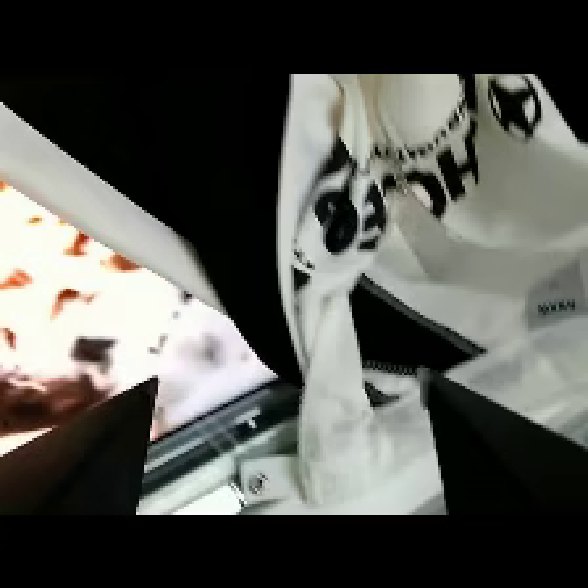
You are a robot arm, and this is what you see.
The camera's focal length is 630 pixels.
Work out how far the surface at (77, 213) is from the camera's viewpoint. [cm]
Around 33.7 cm
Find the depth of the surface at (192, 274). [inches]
Around 14.5 in
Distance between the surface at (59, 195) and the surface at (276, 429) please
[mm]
Around 194 mm
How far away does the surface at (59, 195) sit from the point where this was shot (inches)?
Around 13.1 in
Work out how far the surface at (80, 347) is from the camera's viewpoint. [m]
Around 0.350 m
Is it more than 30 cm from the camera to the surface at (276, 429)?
Yes
